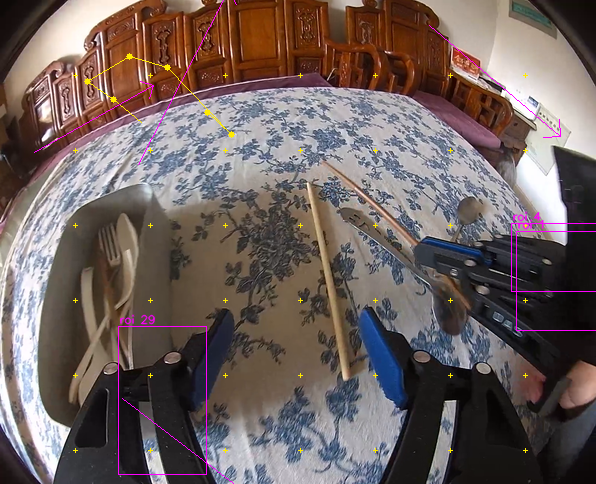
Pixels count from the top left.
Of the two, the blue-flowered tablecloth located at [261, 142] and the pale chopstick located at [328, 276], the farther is the blue-flowered tablecloth.
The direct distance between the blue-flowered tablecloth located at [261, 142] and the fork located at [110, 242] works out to 235 millimeters.
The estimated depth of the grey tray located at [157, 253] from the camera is 156 millimeters.
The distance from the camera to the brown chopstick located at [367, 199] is 208 millimeters.
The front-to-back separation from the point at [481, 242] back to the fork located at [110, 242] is 46 millimeters.
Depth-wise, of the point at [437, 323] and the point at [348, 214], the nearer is the point at [437, 323].
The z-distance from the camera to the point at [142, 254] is 132 millimeters.
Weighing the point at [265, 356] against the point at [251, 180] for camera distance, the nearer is the point at [265, 356].
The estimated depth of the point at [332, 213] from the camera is 220 millimeters.
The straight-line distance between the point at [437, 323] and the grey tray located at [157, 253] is 233 millimeters.
